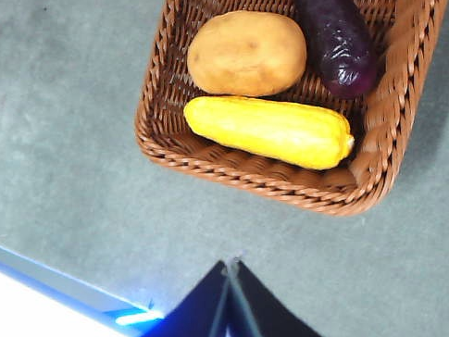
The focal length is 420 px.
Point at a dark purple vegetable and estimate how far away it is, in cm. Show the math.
Pixel: (342, 53)
Edge pixels: (306, 36), (361, 17)
Apparent size = √((361 − 306)² + (36 − 17)²) = 58 px
Actual size ≈ 3.8 cm
Depth = focal length × actual size ÷ apparent size = 420 × 3.8 ÷ 58 = 27.5 cm
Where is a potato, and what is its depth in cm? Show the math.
Pixel: (244, 53)
Edge pixels: (188, 50), (306, 56)
Apparent size = √((306 − 188)² + (56 − 50)²) = 118 px
Actual size ≈ 8.7 cm
Depth = focal length × actual size ÷ apparent size = 420 × 8.7 ÷ 118 = 31.0 cm
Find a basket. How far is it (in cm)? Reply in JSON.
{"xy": [401, 2], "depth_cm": 30.9}
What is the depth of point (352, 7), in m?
0.28
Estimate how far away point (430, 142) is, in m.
0.31
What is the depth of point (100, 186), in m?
0.41
